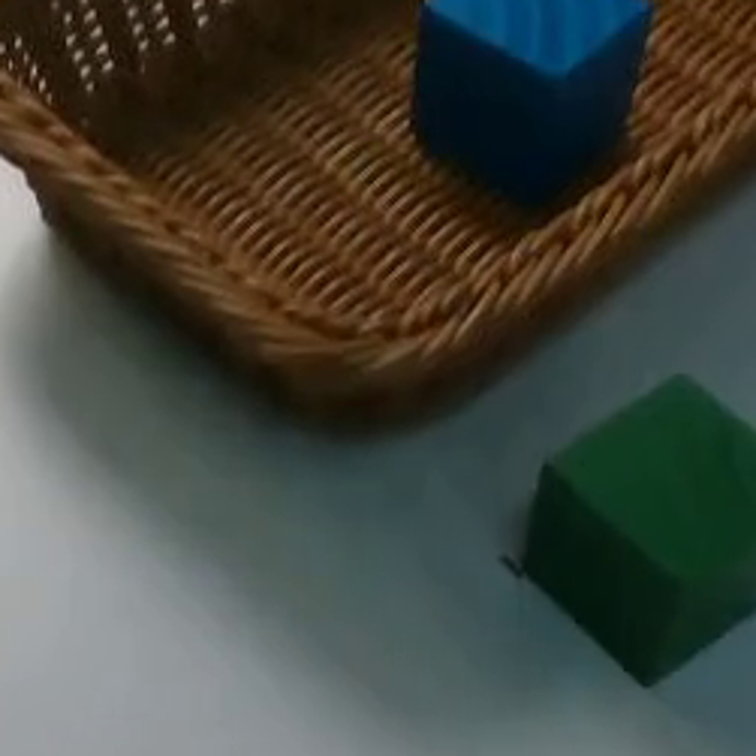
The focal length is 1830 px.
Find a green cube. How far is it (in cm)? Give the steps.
Pixel: (670, 525)
Opposite edges: (578, 621), (751, 428)
Apparent size = sqrt((751 - 578)^2 + (621 - 428)^2) = 259 px
Actual size ≈ 6.6 cm
Depth = focal length * actual size / apparent size = 1830 * 6.6 / 259 = 46.6 cm
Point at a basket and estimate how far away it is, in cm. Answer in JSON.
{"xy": [200, 254], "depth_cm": 46.8}
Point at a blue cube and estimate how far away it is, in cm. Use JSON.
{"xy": [528, 67], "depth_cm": 51.8}
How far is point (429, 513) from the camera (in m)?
0.506
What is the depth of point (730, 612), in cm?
47.1
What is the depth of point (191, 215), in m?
0.554
